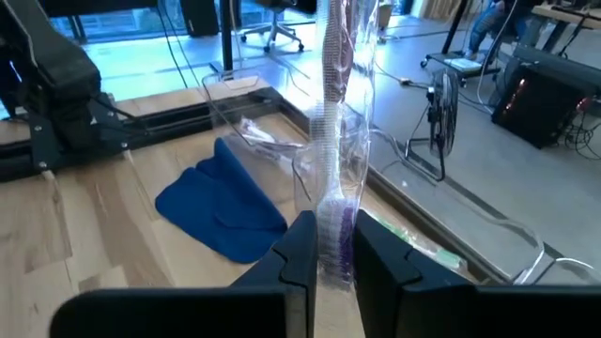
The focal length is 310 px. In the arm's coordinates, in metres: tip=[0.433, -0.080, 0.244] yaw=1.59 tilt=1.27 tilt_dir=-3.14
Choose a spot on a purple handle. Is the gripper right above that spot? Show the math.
Purple handle: at (336, 239)
Going straight down, the gripper lands at: (336, 220)
Offset right in the picture ≈ -0.001 m
Offset up in the picture ≈ -0.013 m
Picture right, in the arm's axes = (cos(yaw), sin(yaw)) = (cos(1.59), sin(1.59)) = (-0.019, 1.000)
Picture up, in the arm's axes = (-sin(yaw), cos(yaw)) = (-1.000, -0.019)
Move = offset right × picture right + offset up × picture up = -0.001 × (-0.019, 1.000) + (-0.013) × (-1.000, -0.019) = (0.013, -0.001) m
Target = tip + move = (0.433, -0.080) + (0.013, -0.001) = (0.446, -0.081) m
Distance to move = √(0.013² + (-0.001)²) = 0.013 m
Lined up (within 0.02 m)? 0.013 < 0.02, so yes
